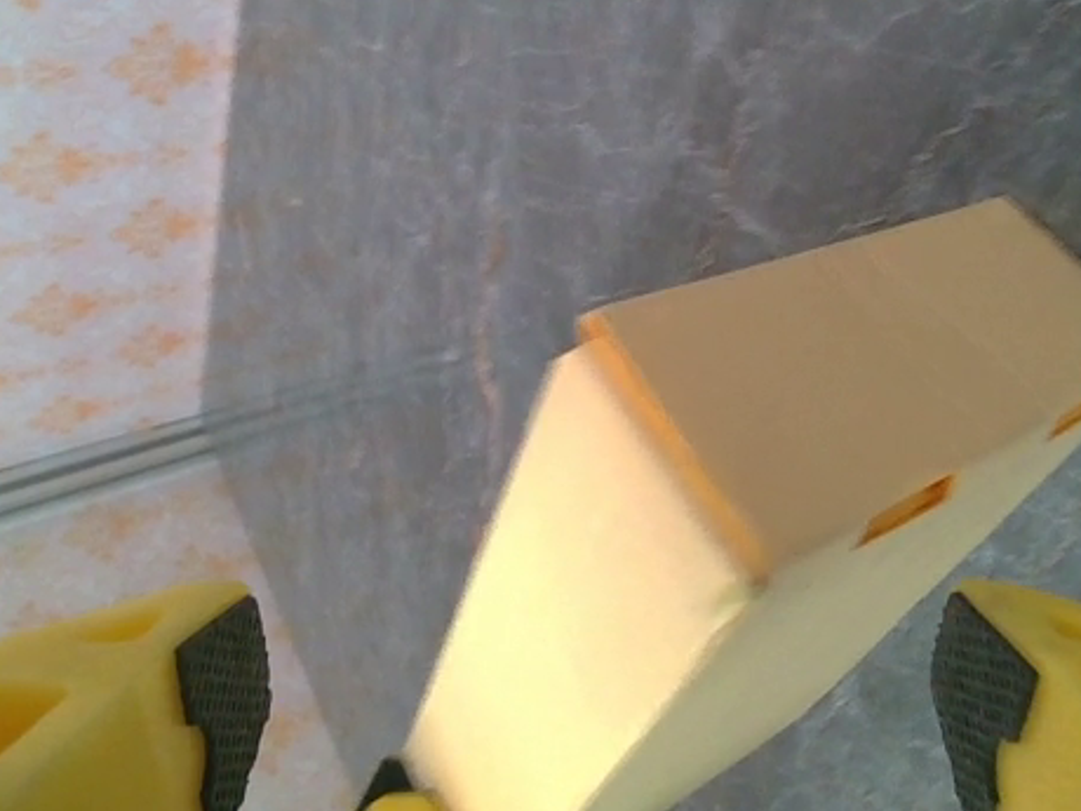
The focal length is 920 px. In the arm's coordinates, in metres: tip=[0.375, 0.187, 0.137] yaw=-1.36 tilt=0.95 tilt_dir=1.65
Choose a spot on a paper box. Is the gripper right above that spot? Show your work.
Paper box: at (774, 426)
Going straight down, the gripper lands at: (805, 518)
Error right in the picture: about -0.009 m
Error up in the picture: about 0.008 m
Picture right, in the arm's axes = (cos(yaw), sin(yaw)) = (cos(-1.36), sin(-1.36)) = (0.209, -0.978)
Picture up, in the arm's axes = (-sin(yaw), cos(yaw)) = (0.978, 0.209)
Move = error right * picture right + error up * picture up = -0.009 * (0.209, -0.978) + 0.008 * (0.978, 0.209) = (0.006, 0.010) m
Goal = tip + move = (0.375, 0.187) + (0.006, 0.010) = (0.381, 0.197) m
Length of the move = sqrt(0.006^2 + 0.010^2) = 0.012 m
Lined up (within 0.02 m)? 0.012 < 0.02, so yes
